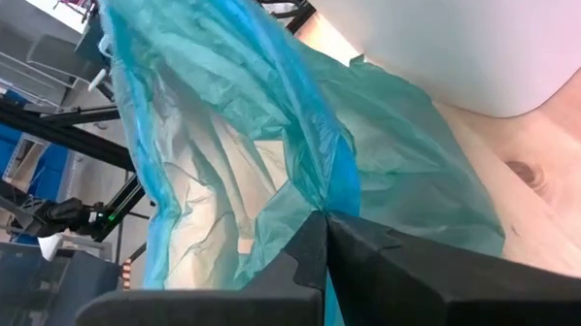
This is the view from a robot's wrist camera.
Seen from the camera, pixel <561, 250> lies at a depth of 21cm.
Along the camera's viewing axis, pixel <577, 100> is 24cm out.
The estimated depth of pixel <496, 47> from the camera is 20cm.
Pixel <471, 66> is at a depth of 23cm.
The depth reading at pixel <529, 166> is 24cm.
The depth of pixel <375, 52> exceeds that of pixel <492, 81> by 8cm.
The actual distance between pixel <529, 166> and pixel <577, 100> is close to 6cm.
